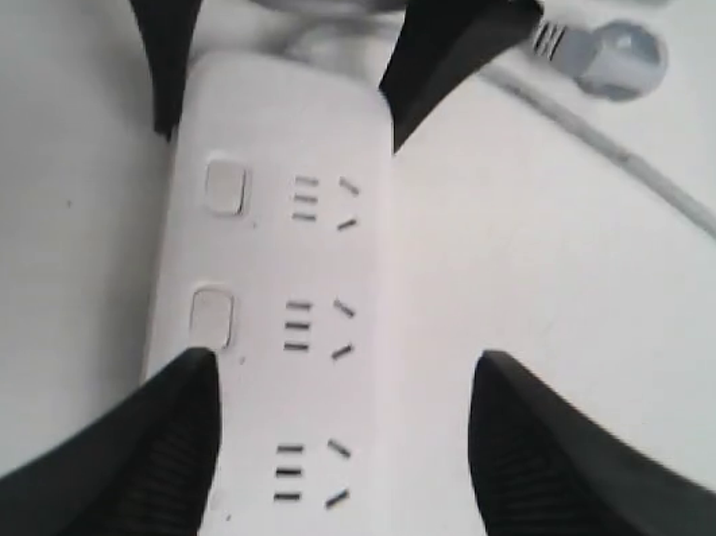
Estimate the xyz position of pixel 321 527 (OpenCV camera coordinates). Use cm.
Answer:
(-1.0, 7.2, 18.7)

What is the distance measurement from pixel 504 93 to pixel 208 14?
0.126 m

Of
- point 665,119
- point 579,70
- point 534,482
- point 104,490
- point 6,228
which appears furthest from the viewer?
point 665,119

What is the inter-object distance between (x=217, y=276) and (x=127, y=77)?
8.7 centimetres

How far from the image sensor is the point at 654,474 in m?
0.079

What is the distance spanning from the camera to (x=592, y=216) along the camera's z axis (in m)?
0.281

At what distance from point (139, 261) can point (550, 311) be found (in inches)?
6.09

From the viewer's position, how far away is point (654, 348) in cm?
27.5

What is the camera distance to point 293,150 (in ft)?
0.703

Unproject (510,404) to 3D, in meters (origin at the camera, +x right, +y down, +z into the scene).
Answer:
(0.022, 0.020, 0.099)

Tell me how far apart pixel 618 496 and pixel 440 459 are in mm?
166

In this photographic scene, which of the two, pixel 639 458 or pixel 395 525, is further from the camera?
pixel 395 525

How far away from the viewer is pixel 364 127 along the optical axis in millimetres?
226

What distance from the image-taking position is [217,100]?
0.210m

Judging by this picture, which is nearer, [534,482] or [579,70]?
[534,482]

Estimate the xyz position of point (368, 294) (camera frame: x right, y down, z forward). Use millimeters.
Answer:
(3, 8, 210)

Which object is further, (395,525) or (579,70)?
(579,70)

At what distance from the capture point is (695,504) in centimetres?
7.1

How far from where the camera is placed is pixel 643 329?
275 millimetres

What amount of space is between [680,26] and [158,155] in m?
0.260

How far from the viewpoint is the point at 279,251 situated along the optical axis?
0.203 metres

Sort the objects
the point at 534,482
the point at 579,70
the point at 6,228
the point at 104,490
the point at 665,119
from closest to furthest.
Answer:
the point at 104,490 → the point at 534,482 → the point at 6,228 → the point at 579,70 → the point at 665,119

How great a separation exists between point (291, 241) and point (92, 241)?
2.57 inches
